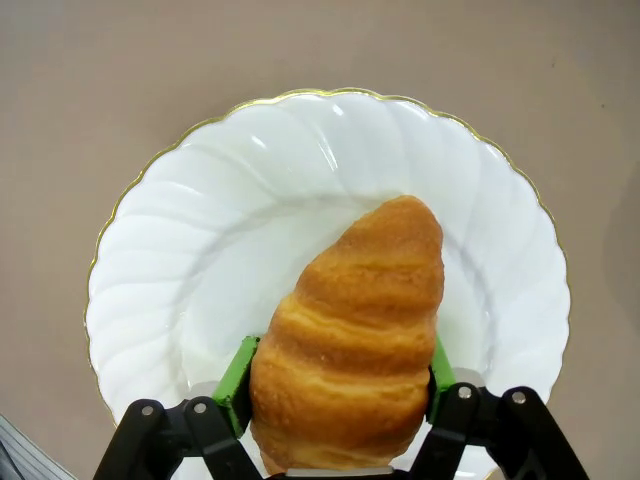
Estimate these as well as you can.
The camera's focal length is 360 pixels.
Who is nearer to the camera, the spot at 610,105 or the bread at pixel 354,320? the bread at pixel 354,320
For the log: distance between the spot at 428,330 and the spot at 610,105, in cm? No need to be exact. 16 cm
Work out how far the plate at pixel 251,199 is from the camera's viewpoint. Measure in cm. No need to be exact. 13 cm
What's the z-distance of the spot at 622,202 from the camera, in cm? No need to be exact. 14 cm
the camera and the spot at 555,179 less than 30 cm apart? yes
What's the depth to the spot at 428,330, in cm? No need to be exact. 11 cm
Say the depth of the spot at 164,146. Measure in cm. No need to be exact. 14 cm
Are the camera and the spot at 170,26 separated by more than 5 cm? yes
